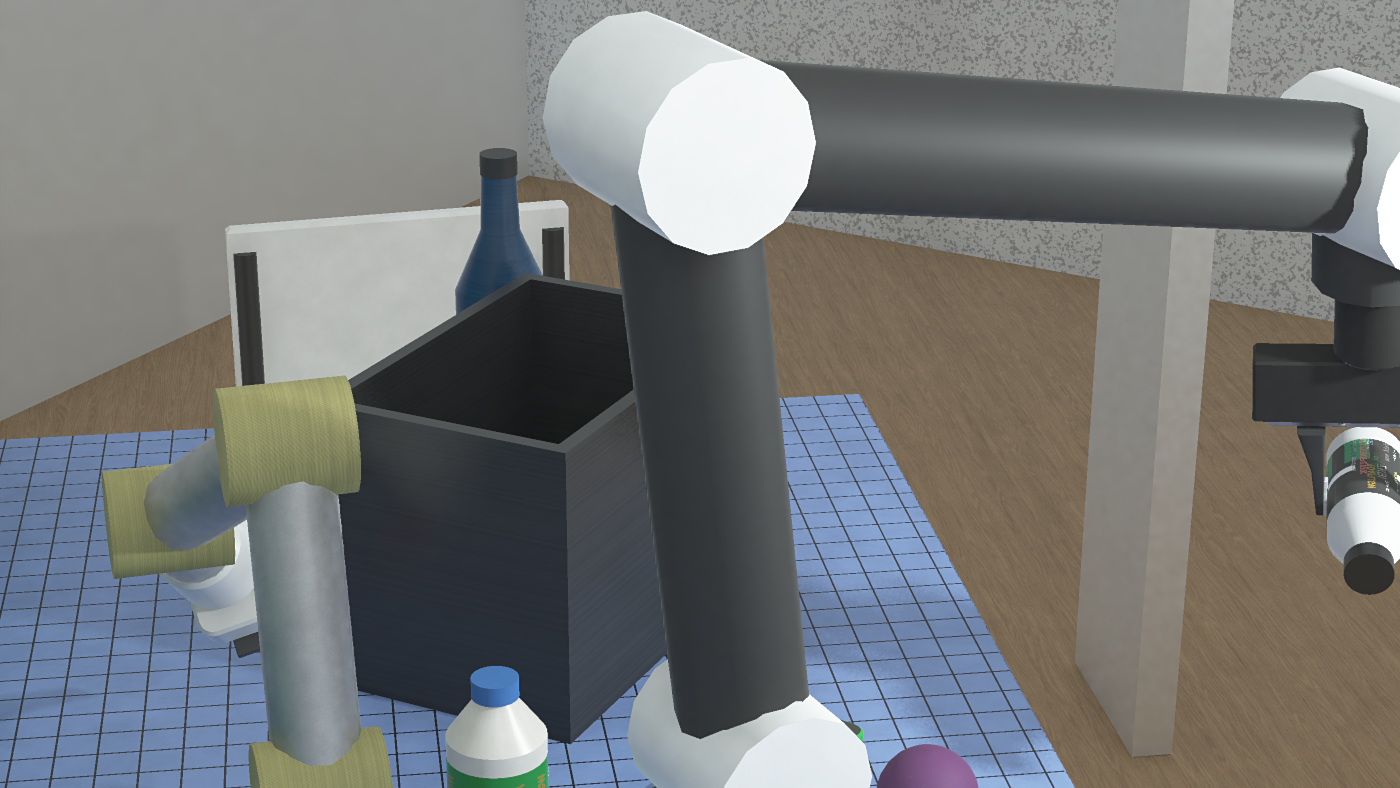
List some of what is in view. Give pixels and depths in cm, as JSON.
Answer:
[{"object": "bottle", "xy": [496, 737], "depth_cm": 159.3}]

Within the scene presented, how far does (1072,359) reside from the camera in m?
5.054

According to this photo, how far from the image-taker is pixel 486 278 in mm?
2069

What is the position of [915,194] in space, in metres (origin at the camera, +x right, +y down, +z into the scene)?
(0.110, -0.102, 1.319)

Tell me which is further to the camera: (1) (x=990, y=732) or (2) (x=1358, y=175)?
(1) (x=990, y=732)

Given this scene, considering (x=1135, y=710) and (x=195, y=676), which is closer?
(x=195, y=676)

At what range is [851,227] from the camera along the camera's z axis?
5.755 m

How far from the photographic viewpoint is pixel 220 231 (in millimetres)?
5192

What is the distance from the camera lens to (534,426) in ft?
6.793

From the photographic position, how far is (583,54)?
1282 millimetres

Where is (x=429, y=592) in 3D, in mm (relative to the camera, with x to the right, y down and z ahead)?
(-189, 138, 1799)

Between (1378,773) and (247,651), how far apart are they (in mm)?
2272

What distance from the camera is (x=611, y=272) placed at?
551.6 centimetres

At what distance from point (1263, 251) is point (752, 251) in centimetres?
415.5

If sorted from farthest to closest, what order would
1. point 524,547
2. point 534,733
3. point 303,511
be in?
point 524,547
point 534,733
point 303,511

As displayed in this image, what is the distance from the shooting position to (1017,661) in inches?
153.28

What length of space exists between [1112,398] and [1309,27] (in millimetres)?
1739

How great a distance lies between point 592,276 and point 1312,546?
1.813 meters
